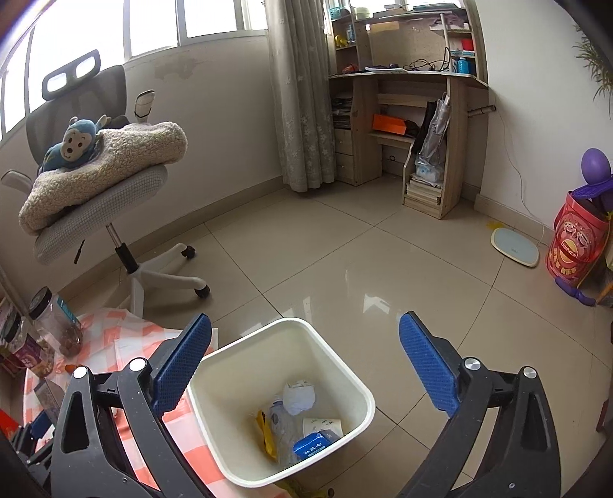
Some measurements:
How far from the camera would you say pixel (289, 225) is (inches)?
around 45.6 inches
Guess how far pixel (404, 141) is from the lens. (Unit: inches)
around 45.9 inches
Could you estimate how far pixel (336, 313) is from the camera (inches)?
around 28.0 inches
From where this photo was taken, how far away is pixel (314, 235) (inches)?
around 42.0 inches
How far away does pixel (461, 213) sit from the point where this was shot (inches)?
around 42.1 inches
